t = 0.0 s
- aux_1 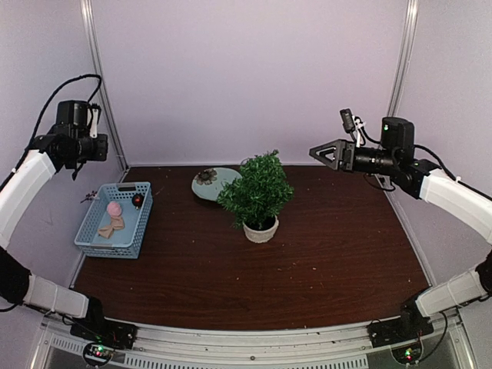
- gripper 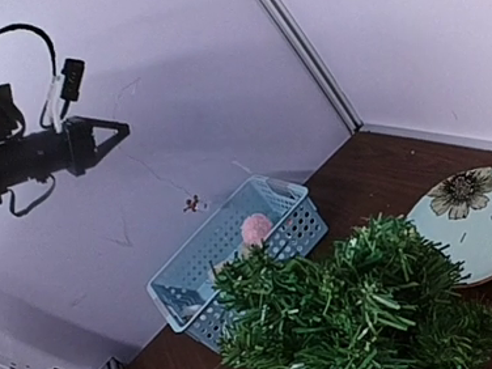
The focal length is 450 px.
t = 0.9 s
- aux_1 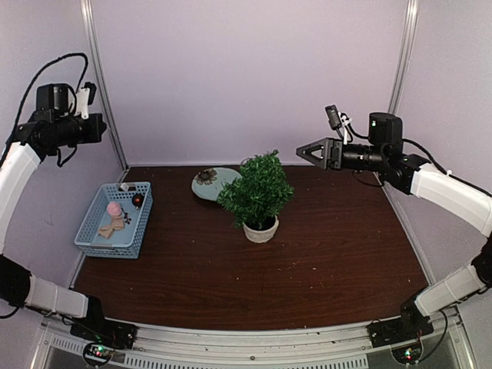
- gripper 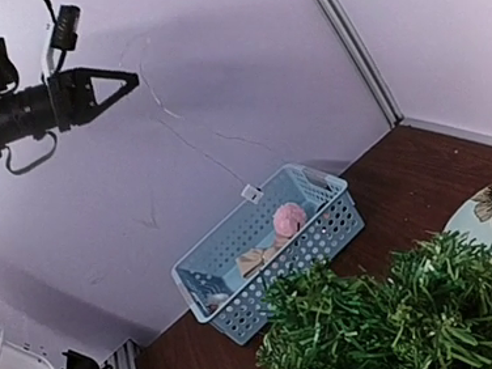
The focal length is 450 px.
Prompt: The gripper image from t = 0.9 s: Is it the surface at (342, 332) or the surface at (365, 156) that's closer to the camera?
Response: the surface at (342, 332)

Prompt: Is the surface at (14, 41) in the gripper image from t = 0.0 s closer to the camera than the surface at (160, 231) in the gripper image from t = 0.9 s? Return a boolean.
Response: true

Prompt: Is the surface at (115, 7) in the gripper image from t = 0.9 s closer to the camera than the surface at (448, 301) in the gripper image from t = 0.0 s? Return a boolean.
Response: false

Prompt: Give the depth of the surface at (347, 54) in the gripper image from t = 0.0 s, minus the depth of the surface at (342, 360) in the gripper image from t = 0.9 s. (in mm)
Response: 598 mm

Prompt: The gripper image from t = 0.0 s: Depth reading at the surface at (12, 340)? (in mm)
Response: 766 mm

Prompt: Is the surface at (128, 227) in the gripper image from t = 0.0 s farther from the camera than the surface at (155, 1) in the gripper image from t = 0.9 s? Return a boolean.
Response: true

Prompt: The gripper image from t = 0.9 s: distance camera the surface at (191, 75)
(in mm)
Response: 774 mm

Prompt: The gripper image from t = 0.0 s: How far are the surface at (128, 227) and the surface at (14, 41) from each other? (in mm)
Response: 406 mm

